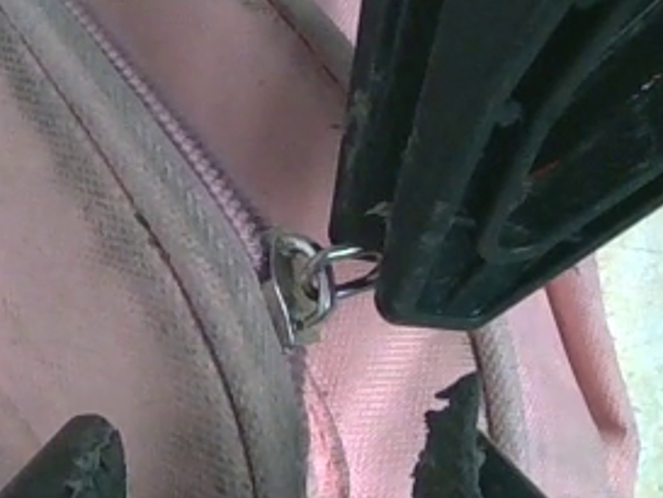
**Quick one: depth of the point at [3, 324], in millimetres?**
126 mm

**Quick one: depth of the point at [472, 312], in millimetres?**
107 mm

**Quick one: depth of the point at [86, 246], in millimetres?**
122 mm

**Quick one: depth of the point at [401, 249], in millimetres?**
95 mm

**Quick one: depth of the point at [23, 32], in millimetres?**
123 mm

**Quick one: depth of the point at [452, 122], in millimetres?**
81 mm

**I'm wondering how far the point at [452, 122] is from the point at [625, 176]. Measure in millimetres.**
20 mm

